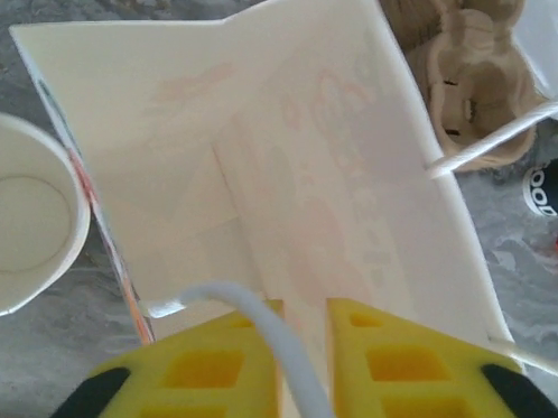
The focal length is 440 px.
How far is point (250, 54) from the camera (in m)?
0.198
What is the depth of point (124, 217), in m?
0.317
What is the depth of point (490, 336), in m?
0.148
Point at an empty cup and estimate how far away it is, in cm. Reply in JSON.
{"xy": [1, 213], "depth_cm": 27.5}
